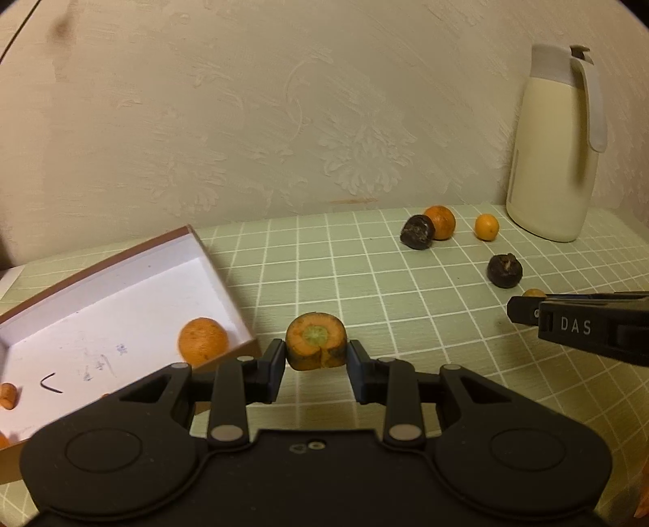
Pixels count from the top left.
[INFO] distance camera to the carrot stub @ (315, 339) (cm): 15.6
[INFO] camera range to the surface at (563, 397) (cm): 15.8
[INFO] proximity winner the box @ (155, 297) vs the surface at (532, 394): surface at (532, 394)
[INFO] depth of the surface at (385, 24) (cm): 28.4
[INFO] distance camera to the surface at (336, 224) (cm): 39.0
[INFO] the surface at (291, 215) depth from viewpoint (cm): 44.1
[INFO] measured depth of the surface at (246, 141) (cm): 37.3
